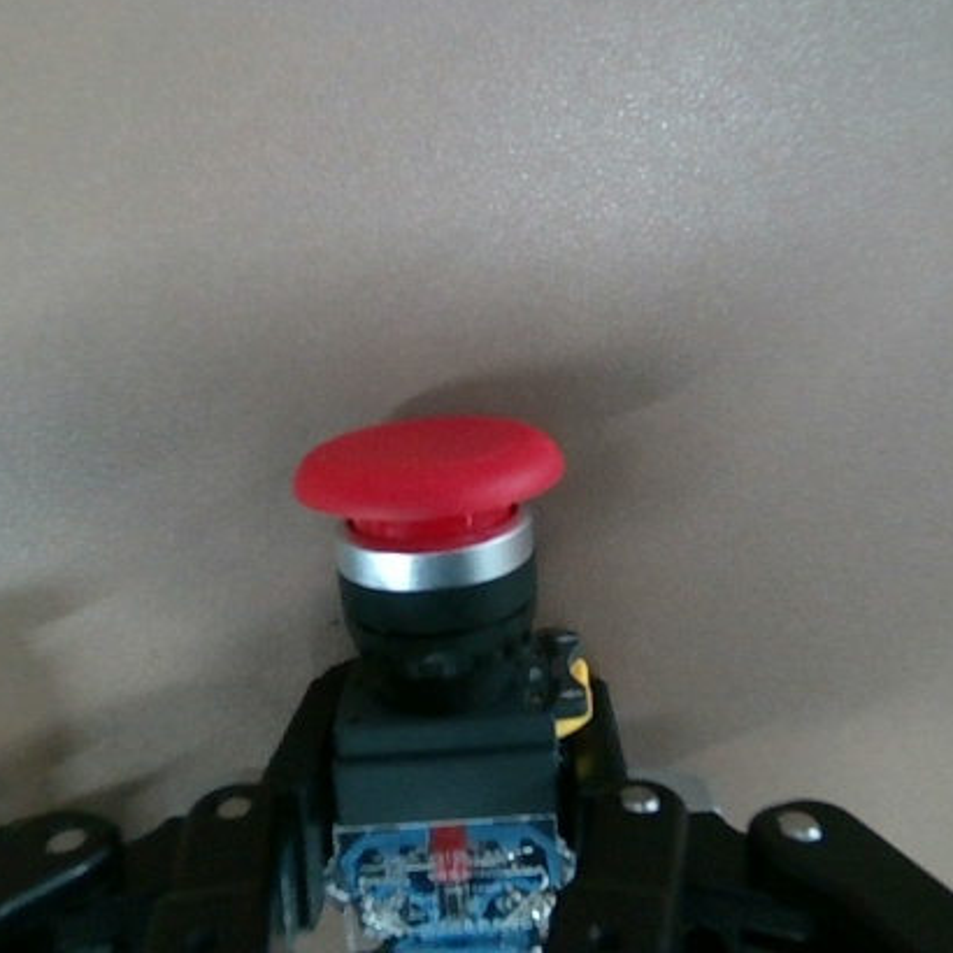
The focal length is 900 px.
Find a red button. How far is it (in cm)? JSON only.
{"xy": [421, 486], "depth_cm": 12.6}
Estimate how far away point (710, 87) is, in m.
0.147
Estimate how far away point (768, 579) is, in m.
0.159
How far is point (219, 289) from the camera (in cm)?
15.2
